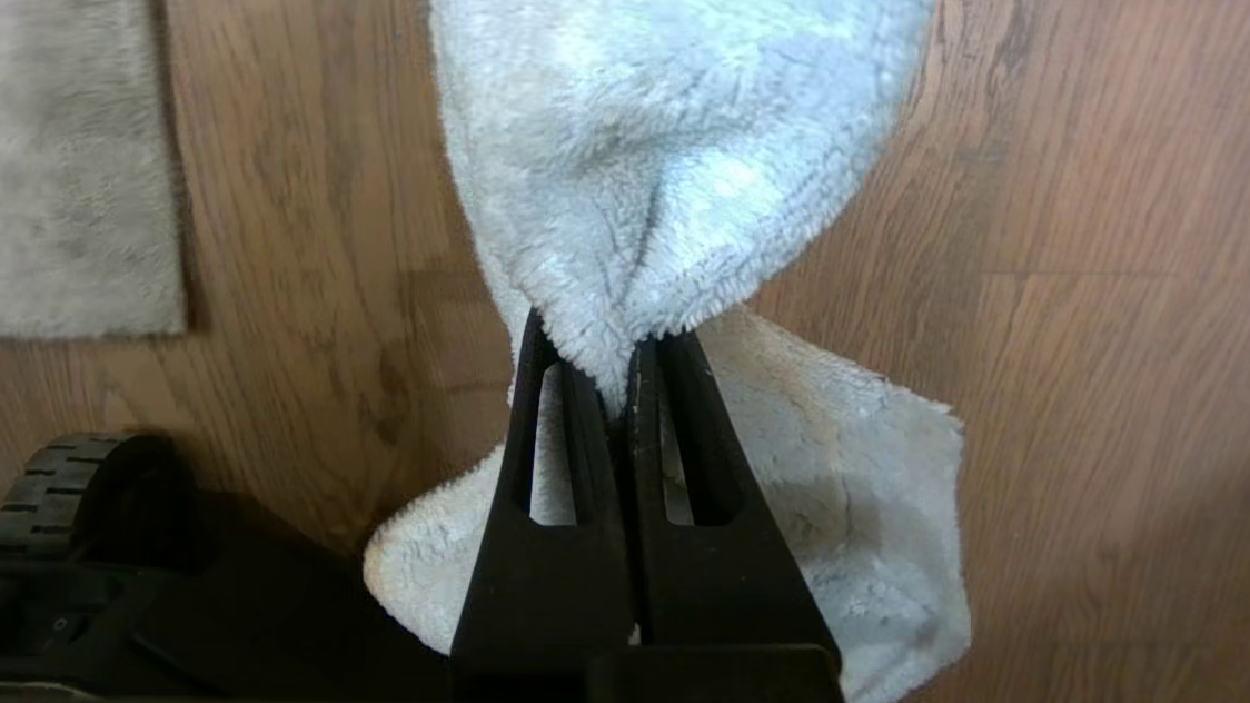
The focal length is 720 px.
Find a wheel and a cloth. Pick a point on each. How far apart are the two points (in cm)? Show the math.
Wheel: pixel (96, 506), depth ~ 46.7 cm
Cloth: pixel (7, 176), depth ~ 47.0 cm
Offset in the image plane ~ 22.6 cm
Depth offset = 47.0 - 46.7 = 0.3 cm
Straight-line distance = sqrt(offset in the image plane**2 + depth offset**2) = sqrt(22.6**2 + 0.3**2) = 22.6 cm
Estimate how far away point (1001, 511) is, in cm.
55.4
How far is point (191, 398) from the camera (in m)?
0.53
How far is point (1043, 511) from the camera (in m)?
0.55
